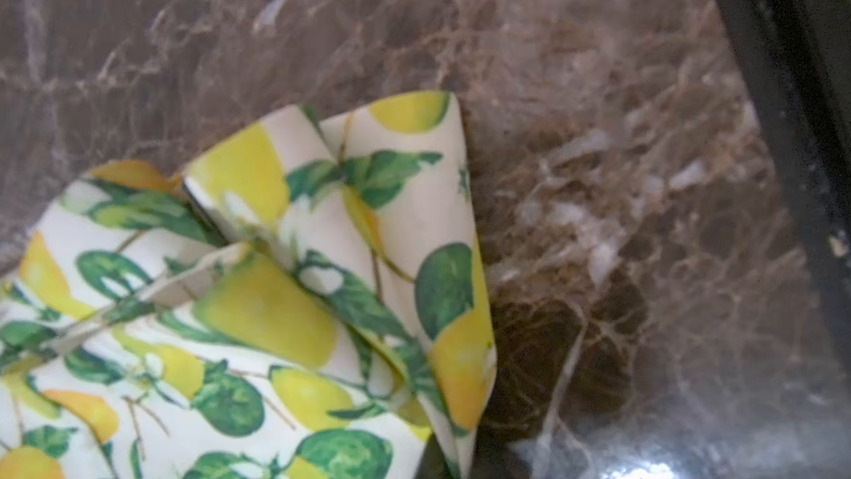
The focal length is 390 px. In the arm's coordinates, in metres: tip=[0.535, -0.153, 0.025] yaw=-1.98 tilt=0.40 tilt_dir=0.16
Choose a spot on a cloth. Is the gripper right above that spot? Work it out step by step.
Cloth: pixel (185, 398)
Where the gripper would land: (458, 452)
Error right in the image ≈ -0.076 m
Error up in the image ≈ 0.007 m
Image right, in the arm's axes = (cos(yaw), sin(yaw)) = (cos(-1.98), sin(-1.98)) = (-0.398, -0.917)
Image up, in the arm's axes = (-sin(yaw), cos(yaw)) = (0.917, -0.398)
Move = error right × image right + error up × image up = -0.076 × (-0.398, -0.917) + 0.007 × (0.917, -0.398) = (0.037, 0.067) m
New position = tip + move = (0.535, -0.153) + (0.037, 0.067) = (0.572, -0.086) m
Length of the move = √(0.037² + 0.067²) = 0.077 m
Lined up (within 0.02 m)? 0.077 ≥ 0.02, so no
